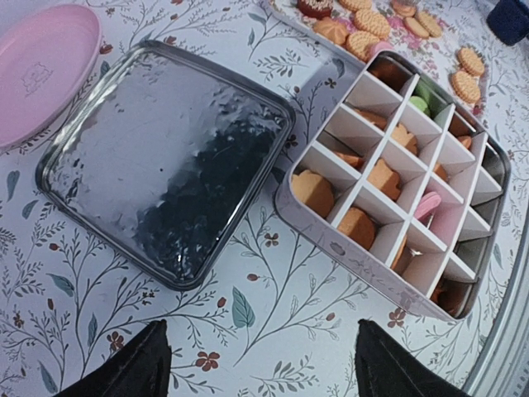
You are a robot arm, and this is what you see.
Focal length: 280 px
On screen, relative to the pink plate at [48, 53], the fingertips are lower.
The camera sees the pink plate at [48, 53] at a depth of 24 cm.
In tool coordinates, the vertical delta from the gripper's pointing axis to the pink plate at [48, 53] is 14 cm up.
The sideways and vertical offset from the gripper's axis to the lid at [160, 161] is 8 cm to the left and 2 cm up.
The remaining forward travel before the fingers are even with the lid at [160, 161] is 15 cm.
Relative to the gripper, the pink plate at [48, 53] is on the left.
